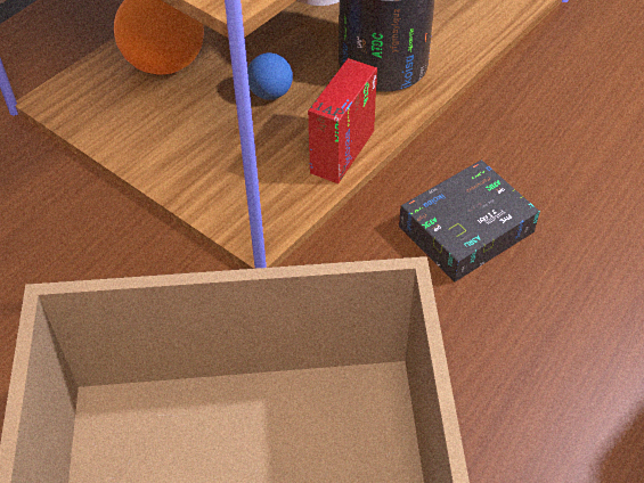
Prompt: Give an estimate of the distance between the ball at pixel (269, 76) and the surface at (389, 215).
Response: Around 17.1 centimeters.

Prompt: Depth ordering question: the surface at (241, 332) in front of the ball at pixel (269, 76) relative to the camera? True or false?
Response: True.

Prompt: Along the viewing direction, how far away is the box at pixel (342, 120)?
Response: Around 74.2 centimeters.

